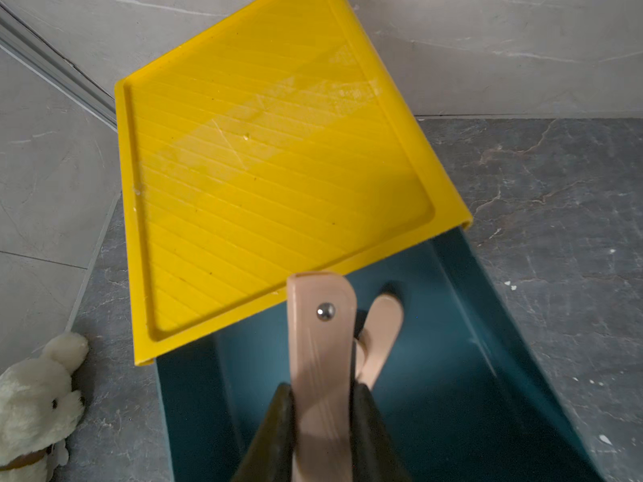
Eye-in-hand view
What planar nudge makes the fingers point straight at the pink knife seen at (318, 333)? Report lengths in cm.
About 0.3 cm left and 2.9 cm up.

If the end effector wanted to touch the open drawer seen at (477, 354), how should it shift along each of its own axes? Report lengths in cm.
You'd move 9.2 cm right, 4.5 cm down and 5.9 cm forward.

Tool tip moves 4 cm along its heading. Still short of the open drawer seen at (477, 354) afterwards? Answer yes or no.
Yes

